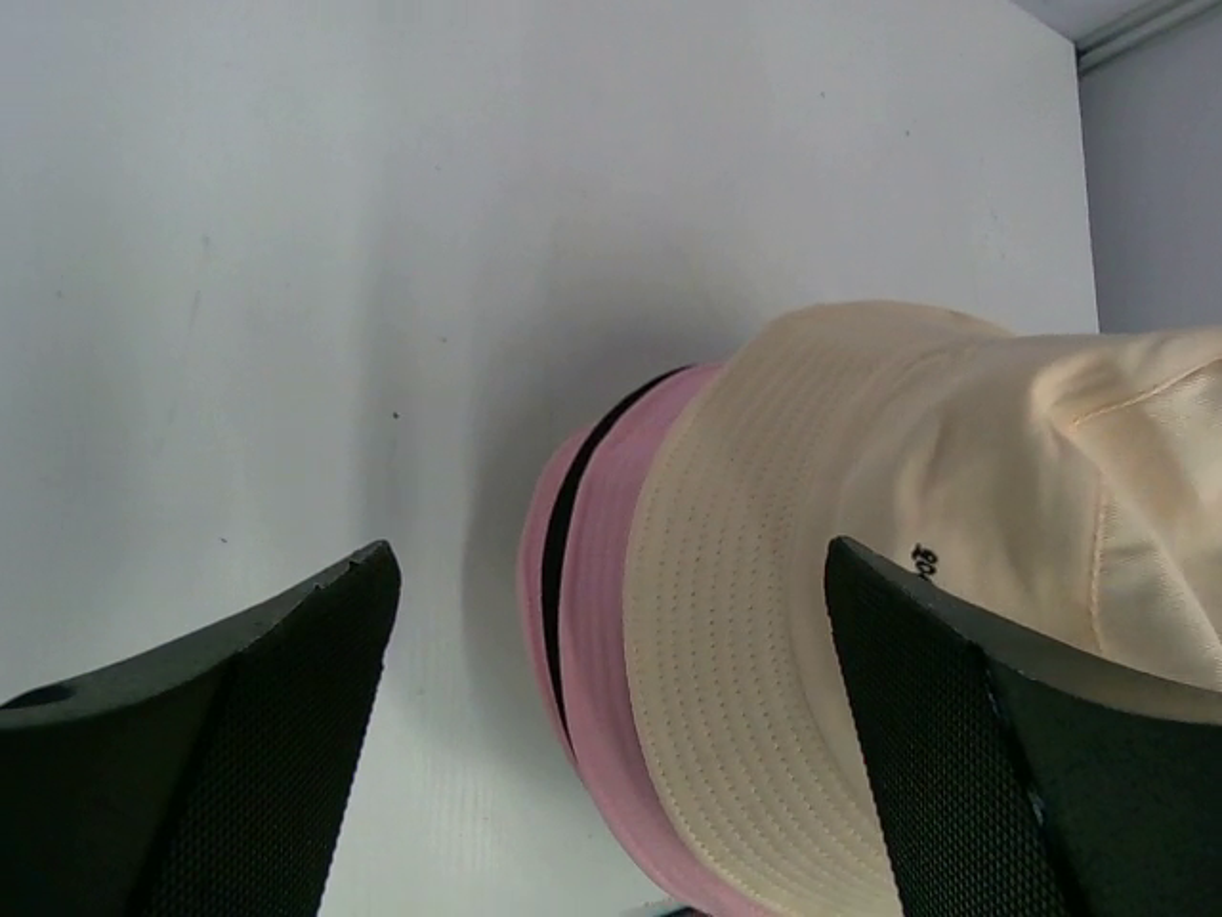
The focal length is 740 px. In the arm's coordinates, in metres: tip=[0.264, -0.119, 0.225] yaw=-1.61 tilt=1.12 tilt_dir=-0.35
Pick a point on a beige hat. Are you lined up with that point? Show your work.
Beige hat: at (1033, 472)
Spot straight below the gripper: (360, 561)
Gap right in the picture: about 0.115 m
Gap up in the picture: about 0.021 m
Picture right, in the arm's axes = (cos(yaw), sin(yaw)) = (cos(-1.61), sin(-1.61)) = (-0.039, -0.999)
Picture up, in the arm's axes = (-sin(yaw), cos(yaw)) = (0.999, -0.039)
Move = gap right * picture right + gap up * picture up = 0.115 * (-0.039, -0.999) + 0.021 * (0.999, -0.039) = (0.016, -0.116) m
Target = tip + move = (0.264, -0.119) + (0.016, -0.116) = (0.280, -0.235) m
Distance to move = sqrt(0.016^2 + (-0.116)^2) = 0.117 m
Lined up (within 0.02 m)? 0.117 >= 0.02, so no
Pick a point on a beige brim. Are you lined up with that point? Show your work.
Beige brim: at (745, 568)
Spot straight below the gripper: (360, 561)
Gap right in the picture: about 0.074 m
Gap up in the picture: about -0.004 m
Picture right, in the arm's axes = (cos(yaw), sin(yaw)) = (cos(-1.61), sin(-1.61)) = (-0.039, -0.999)
Picture up, in the arm's axes = (-sin(yaw), cos(yaw)) = (0.999, -0.039)
Move = gap right * picture right + gap up * picture up = 0.074 * (-0.039, -0.999) + (-0.004) * (0.999, -0.039) = (-0.007, -0.074) m
Target = tip + move = (0.264, -0.119) + (-0.007, -0.074) = (0.257, -0.193) m
Distance to move = sqrt((-0.007)^2 + (-0.074)^2) = 0.074 m
Lined up (within 0.02 m)? 0.074 >= 0.02, so no
